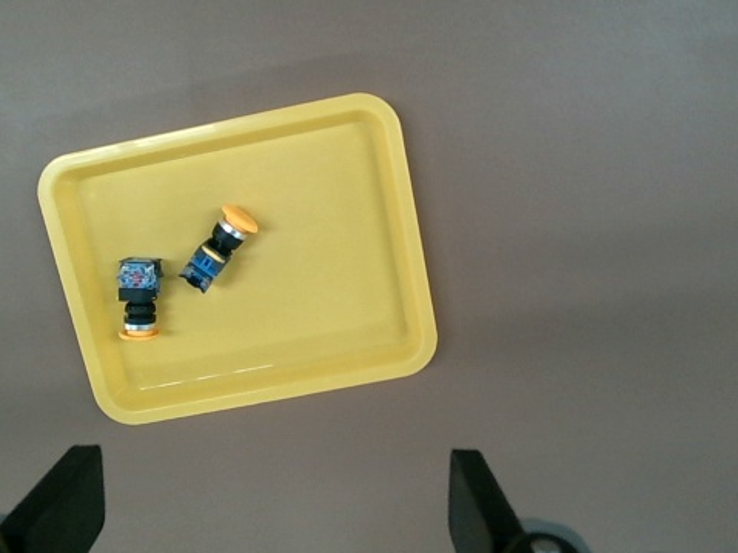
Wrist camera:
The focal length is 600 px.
Prompt: How much farther forward along the approach axis is the yellow tray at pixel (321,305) than the fingertips? (Unit: m) Answer in JSON.
Response: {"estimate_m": 0.413}

Prompt: In this wrist-cam shot, is the yellow tray on the left or the right side of the fingers? Answer in JSON.
Response: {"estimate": "right"}

